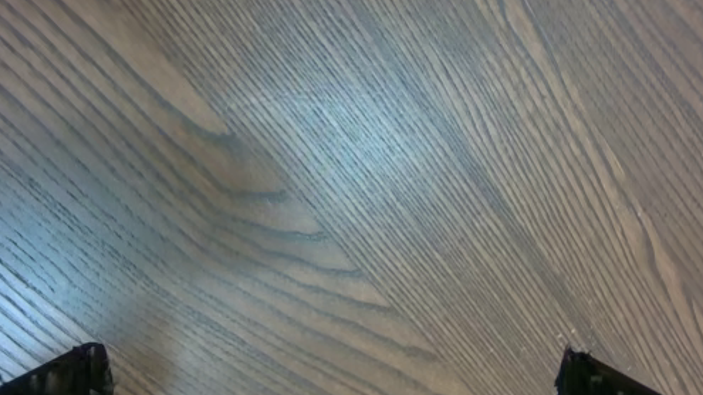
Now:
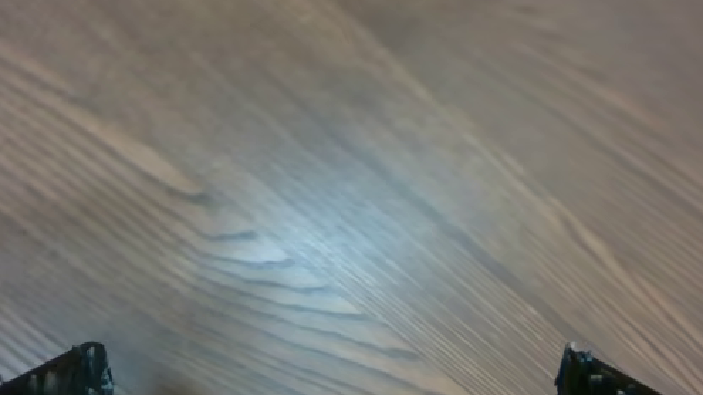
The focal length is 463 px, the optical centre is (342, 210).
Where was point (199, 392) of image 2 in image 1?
[191, 361]
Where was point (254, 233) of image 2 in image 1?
[285, 195]
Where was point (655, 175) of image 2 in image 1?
out of view
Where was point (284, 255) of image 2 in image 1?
[316, 227]
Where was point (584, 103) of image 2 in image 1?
out of view
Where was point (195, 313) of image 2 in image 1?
[198, 277]
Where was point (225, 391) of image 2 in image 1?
[219, 363]
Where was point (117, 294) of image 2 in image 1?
[107, 241]
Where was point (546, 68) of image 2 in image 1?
[696, 47]
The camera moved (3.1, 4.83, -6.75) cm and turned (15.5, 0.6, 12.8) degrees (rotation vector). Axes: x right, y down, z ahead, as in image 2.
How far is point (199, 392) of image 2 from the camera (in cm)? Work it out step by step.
Same point in image 1: (191, 361)
Lens distortion: small
Corrected for the turn = (191, 361) rotated by (-15.5, -0.6, -12.8) degrees = (221, 555)
Parallax in y = 555 - 392 = 163 px
Pixels from centre = 555 - 210 = 345 px
Depth = (focal length × move down - pixels from centre × move ahead) / parallax = (463 × 4.83 - 345 × (-6.75)) / 163 = (2236.29 - (-2328.75)) / 163 = 4565.04 / 163 = 28.0 cm
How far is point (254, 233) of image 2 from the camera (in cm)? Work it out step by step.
Same point in image 1: (285, 195)
Lens distortion: small
Corrected for the turn = (285, 195) rotated by (-15.5, -0.6, -12.8) degrees = (291, 336)
Parallax in y = 336 - 233 = 103 px
Pixels from centre = 336 - 210 = 126 px
Depth = (focal length × move down - pixels from centre × move ahead) / parallax = (463 × 4.83 - 126 × (-6.75)) / 103 = (2236.29 - (-850.5)) / 103 = 3086.79 / 103 = 30.0 cm
